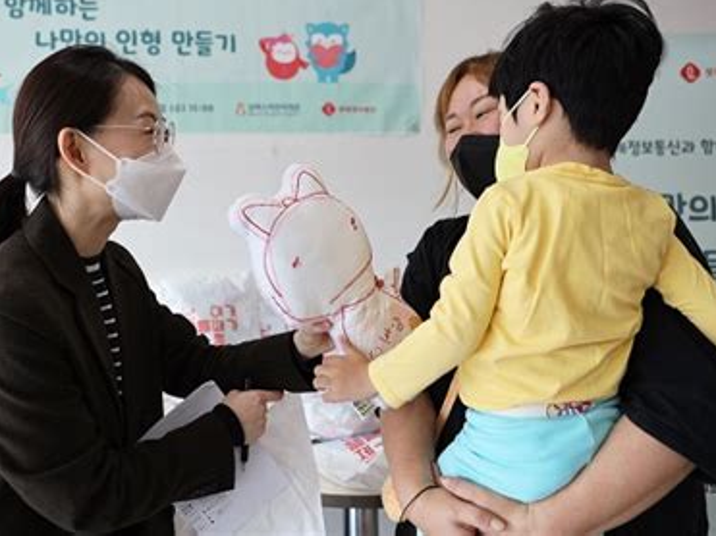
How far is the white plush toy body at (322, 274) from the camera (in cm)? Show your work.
Edges: (283, 175), (394, 347)
Actual size ≈ 32.0 cm
Size in the image = sqrt((394 - 283)^2 + (347 - 175)^2) = 205 px
Focal length ≈ 710 px
Depth = focal length * actual size / size in the image = 710 * 32.0 / 205 = 110.8 cm
